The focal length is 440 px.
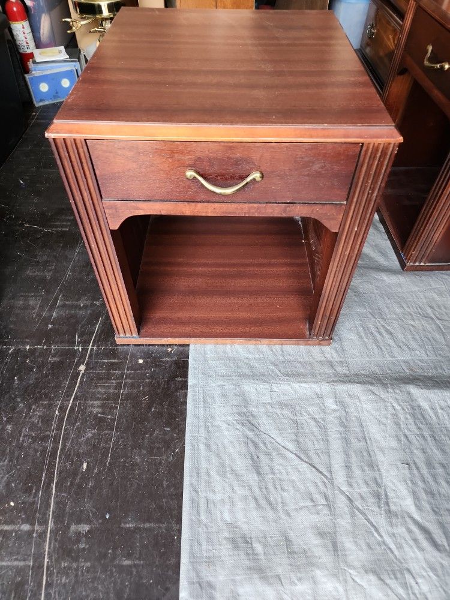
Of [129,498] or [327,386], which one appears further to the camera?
[327,386]

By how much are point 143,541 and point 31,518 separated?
19cm

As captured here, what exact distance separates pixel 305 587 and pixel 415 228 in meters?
0.83

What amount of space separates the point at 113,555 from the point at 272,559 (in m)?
0.25

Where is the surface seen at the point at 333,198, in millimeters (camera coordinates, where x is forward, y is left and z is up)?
(701, -173, 162)

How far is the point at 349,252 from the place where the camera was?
79 centimetres

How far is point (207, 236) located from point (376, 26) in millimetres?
962

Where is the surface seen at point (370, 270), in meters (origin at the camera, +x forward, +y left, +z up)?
(1.15, -0.38, 0.08)

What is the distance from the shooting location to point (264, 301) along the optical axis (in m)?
1.02

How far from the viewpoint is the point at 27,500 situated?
76cm

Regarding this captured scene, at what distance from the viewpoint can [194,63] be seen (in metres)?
0.75

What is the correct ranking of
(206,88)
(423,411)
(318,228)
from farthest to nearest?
(318,228) > (423,411) > (206,88)

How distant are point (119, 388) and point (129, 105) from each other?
0.54 metres

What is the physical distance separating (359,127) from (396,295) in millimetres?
580

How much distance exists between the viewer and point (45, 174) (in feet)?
4.73

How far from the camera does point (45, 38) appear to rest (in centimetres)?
177

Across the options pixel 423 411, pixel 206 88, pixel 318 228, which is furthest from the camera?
pixel 318 228

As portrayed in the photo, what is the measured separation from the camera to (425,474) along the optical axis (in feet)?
2.60

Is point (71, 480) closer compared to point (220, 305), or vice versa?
point (71, 480)

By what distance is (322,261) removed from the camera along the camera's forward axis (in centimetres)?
87

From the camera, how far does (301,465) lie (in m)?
0.80

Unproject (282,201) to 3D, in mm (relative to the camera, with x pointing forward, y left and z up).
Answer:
(701, -91, 157)

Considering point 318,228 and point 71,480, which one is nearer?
point 71,480
